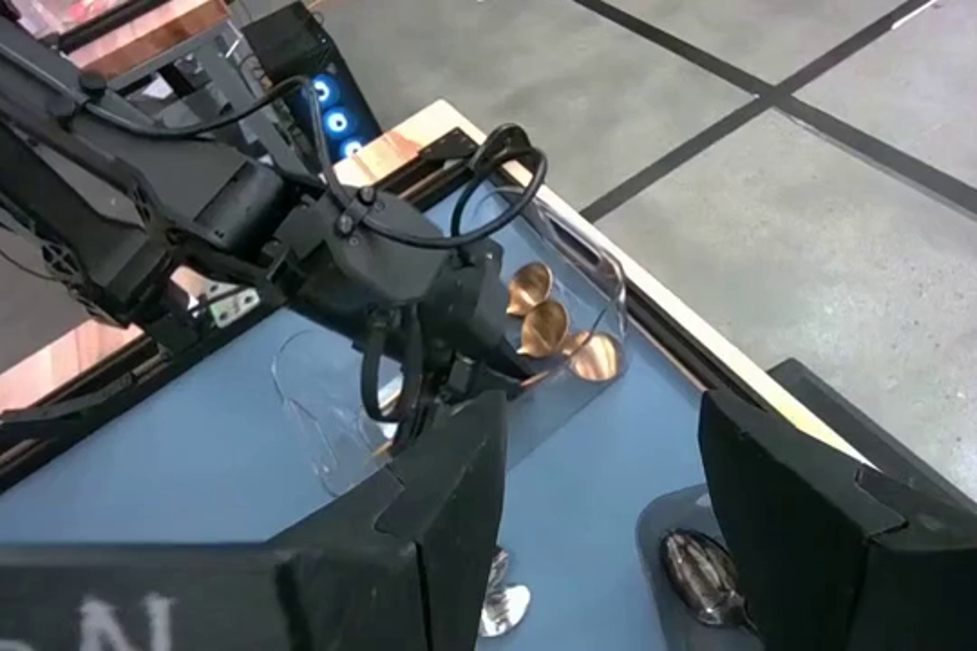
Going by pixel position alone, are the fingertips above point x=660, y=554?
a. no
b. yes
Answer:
b
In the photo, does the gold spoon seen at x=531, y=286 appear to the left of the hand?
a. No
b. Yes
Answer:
b
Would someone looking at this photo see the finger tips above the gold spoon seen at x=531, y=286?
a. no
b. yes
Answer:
a
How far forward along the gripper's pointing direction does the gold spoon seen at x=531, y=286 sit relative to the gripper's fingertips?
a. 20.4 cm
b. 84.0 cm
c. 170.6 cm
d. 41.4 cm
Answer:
d
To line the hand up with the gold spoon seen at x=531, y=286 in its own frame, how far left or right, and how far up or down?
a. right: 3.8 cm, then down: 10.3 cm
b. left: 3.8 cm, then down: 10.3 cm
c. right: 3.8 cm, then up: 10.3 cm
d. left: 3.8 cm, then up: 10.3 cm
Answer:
b
